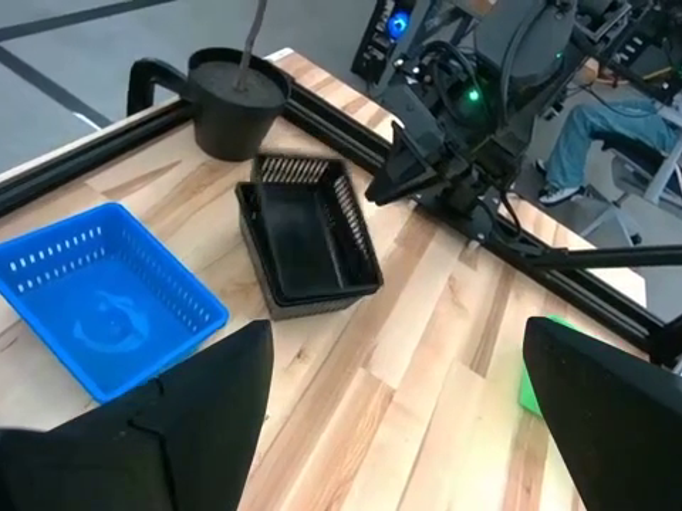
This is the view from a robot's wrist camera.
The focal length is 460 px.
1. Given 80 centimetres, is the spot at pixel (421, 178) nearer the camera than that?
Yep
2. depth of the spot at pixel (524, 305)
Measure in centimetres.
63.3 centimetres
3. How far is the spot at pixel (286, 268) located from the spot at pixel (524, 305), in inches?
13.6 inches
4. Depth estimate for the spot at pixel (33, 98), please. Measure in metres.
1.712 metres
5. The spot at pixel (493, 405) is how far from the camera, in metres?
0.504 metres
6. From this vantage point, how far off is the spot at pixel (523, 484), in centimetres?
45.3 centimetres
